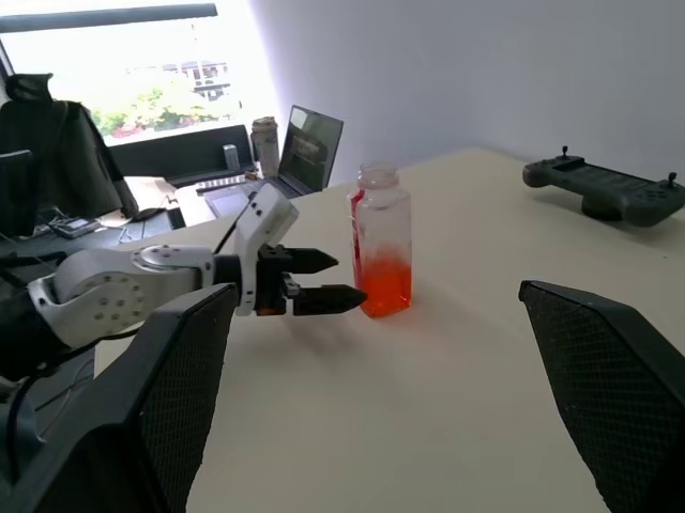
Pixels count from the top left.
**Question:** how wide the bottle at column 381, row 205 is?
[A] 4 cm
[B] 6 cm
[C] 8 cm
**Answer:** B

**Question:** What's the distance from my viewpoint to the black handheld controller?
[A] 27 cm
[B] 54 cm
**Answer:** B

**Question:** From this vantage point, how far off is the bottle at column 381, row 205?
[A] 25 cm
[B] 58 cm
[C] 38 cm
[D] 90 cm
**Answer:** C

